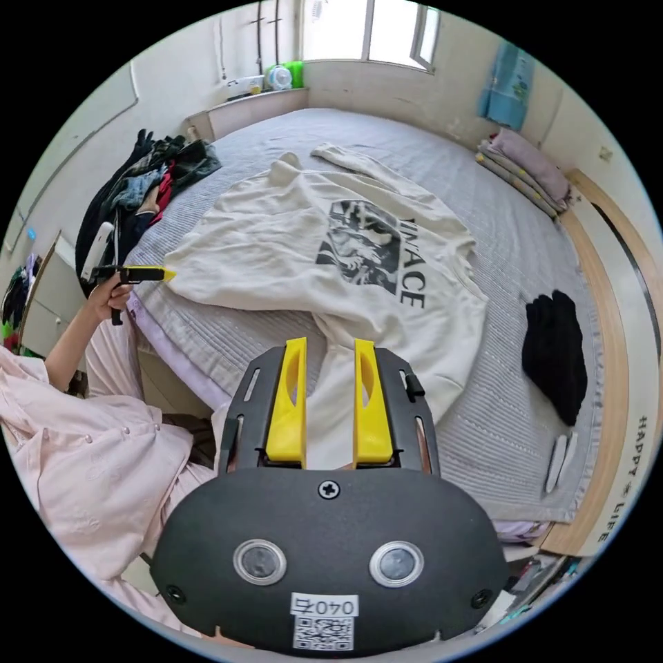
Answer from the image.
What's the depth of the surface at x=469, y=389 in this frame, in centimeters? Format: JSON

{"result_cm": 24.2}

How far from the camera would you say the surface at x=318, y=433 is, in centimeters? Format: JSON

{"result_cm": 22.2}

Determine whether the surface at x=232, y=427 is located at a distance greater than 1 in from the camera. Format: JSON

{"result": true}

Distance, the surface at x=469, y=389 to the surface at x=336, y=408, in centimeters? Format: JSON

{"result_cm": 20.3}

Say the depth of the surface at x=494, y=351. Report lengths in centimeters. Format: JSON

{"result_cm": 26.3}

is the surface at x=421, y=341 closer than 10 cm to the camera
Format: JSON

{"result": false}

